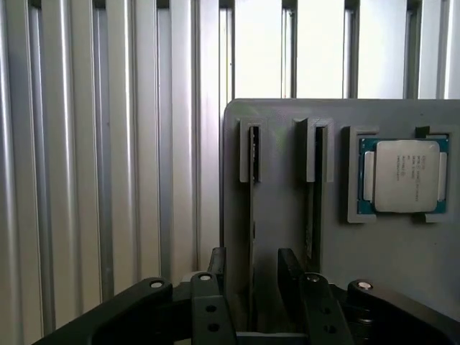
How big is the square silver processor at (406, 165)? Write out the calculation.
True size ≈ 4.2 cm
Edges: (405, 212), (408, 140)
Apparent size = sqrt((408 - 405)^2 + (212 - 140)^2) = 72 px
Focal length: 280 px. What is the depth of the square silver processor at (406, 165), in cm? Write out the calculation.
Distance = focal length * true size / apparent size = 280 * 4.2 / 72 = 16.3 cm
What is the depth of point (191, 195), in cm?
18.4
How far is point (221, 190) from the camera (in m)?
0.18
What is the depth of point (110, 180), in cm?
18.5
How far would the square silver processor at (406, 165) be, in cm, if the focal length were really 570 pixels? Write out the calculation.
Distance = focal length * true size / apparent size = 570 * 4.2 / 72 = 33.2 cm
